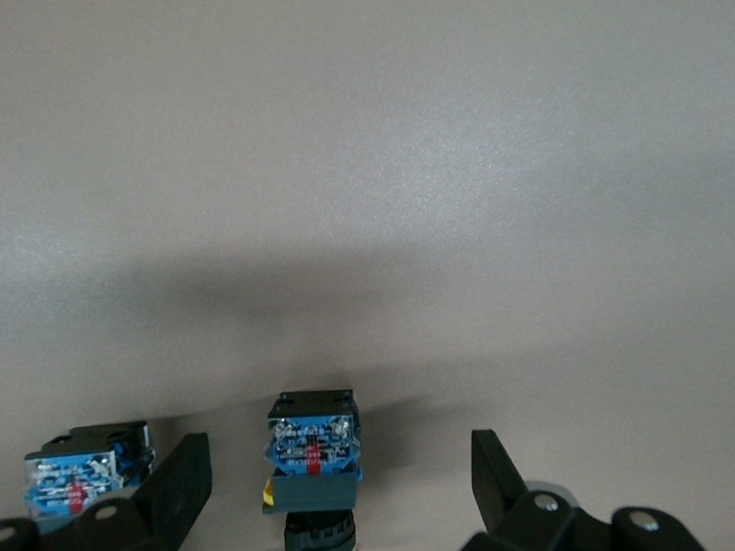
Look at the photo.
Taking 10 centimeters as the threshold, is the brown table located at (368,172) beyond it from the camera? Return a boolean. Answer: true
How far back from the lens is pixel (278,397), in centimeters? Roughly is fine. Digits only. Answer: 20
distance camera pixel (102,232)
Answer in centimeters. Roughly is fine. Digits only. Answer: 19
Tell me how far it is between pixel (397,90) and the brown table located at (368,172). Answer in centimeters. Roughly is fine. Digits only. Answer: 4
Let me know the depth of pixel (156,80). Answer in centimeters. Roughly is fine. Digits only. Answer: 18
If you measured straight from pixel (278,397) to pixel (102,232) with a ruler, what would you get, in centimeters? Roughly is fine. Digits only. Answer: 10
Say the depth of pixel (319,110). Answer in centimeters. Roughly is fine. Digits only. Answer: 19
